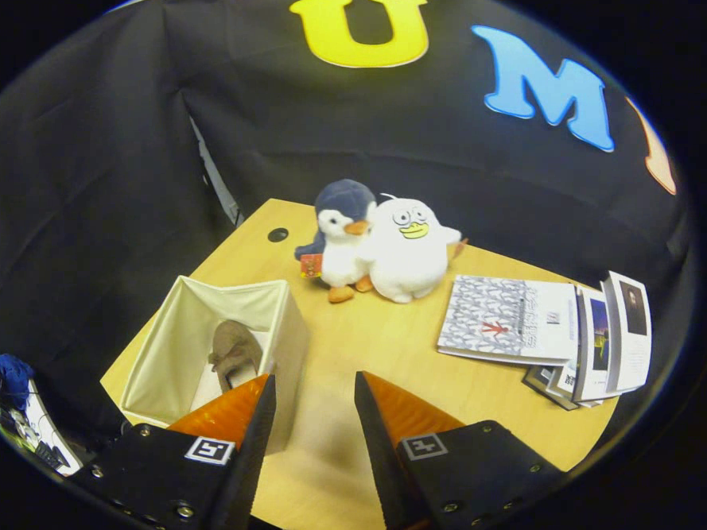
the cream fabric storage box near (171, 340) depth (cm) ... 30.9
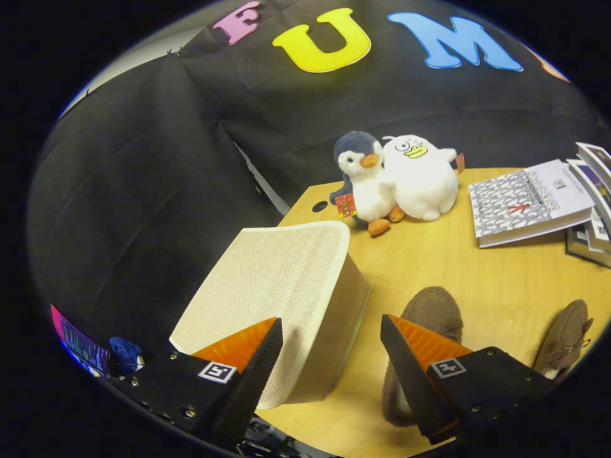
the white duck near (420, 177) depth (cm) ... 31.5
